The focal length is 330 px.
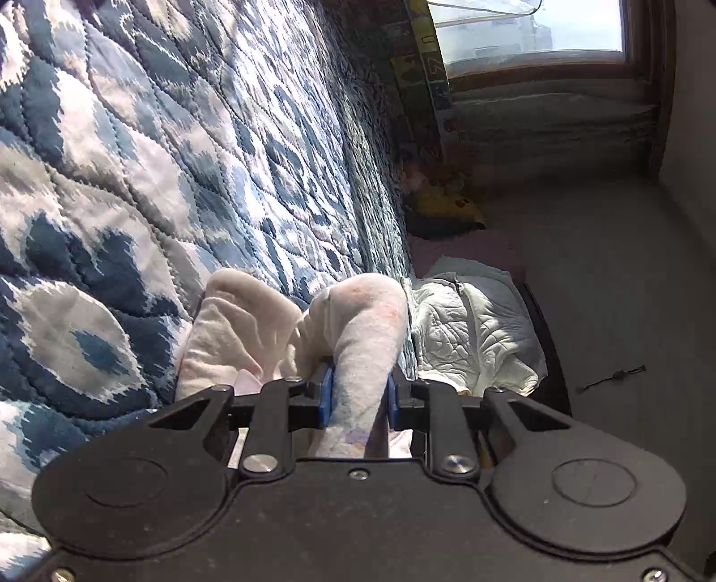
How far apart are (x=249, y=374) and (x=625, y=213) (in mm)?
2210

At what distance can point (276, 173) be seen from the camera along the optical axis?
290mm

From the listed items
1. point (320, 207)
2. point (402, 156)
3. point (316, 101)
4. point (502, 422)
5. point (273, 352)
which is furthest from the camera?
point (402, 156)

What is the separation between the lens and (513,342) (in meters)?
1.013

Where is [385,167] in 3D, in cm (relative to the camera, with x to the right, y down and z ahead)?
(11.1, -51.5, 135.1)

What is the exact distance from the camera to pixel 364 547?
0.132 ft

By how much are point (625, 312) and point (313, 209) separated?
162.1cm

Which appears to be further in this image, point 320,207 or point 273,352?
point 320,207

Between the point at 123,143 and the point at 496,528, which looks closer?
the point at 496,528

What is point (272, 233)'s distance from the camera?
0.857ft

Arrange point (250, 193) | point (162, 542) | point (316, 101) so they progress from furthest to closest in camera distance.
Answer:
1. point (316, 101)
2. point (250, 193)
3. point (162, 542)

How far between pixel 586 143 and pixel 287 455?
222.7cm

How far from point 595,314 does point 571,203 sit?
77.2cm

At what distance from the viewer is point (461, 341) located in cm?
100.7

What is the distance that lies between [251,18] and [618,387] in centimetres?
167.3

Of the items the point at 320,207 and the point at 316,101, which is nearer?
the point at 320,207

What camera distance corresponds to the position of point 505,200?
6.215 ft

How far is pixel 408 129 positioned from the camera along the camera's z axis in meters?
1.658

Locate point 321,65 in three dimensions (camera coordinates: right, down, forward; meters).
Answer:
(-0.083, -0.481, 0.602)

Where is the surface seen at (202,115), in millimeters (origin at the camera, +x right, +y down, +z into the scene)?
(-104, -115, 182)

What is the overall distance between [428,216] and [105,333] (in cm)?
173.7

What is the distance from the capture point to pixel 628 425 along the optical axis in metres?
0.978

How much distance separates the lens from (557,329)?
1.356 m
